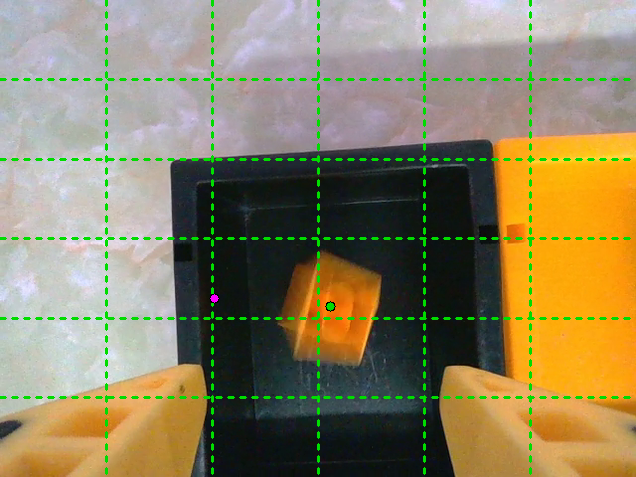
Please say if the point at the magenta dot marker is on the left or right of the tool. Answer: left
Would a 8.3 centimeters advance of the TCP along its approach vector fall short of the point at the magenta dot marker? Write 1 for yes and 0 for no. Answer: 0
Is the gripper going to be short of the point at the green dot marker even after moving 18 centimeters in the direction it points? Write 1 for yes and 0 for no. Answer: 0
